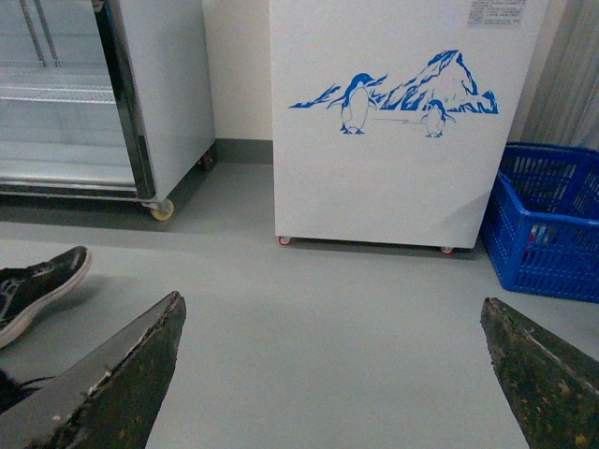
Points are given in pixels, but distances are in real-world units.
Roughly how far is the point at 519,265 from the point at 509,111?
323mm

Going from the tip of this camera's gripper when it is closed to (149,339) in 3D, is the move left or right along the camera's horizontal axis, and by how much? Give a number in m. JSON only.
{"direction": "left", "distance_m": 0.041}

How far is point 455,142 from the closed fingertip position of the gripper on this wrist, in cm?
75.7

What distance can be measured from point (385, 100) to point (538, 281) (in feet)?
1.689

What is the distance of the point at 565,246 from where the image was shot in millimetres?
767

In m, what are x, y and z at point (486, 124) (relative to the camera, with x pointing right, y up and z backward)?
(0.374, 0.211, -0.743)

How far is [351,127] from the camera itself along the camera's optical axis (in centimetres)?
77.0

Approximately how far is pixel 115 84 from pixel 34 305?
493 millimetres

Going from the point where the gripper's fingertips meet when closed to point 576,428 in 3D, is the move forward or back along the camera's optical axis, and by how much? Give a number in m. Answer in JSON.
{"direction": "back", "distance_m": 0.032}

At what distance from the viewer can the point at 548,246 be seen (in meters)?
0.770

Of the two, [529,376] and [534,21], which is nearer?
[529,376]

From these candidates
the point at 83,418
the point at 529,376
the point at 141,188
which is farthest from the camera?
the point at 141,188

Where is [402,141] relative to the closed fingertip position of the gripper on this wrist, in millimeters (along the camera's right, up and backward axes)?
(206, 204, -671)

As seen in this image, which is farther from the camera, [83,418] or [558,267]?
[558,267]

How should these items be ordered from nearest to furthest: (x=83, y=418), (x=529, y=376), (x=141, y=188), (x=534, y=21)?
1. (x=83, y=418)
2. (x=529, y=376)
3. (x=534, y=21)
4. (x=141, y=188)

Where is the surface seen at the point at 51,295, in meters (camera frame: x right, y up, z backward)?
(-0.527, -0.139, -0.789)

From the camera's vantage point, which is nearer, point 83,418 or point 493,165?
point 83,418

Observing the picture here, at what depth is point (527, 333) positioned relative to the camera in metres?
0.082

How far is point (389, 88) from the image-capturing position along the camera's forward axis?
72.5cm

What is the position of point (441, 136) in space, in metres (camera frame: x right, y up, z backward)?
(0.290, 0.192, -0.760)

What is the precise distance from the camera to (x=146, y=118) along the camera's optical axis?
33.19 inches

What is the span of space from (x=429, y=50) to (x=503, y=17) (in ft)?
0.424

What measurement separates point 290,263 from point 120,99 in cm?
52.3

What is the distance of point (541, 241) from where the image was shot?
768 mm

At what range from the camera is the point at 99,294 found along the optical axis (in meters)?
0.833

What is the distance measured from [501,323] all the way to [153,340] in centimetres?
8.2

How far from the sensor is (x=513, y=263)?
800 mm
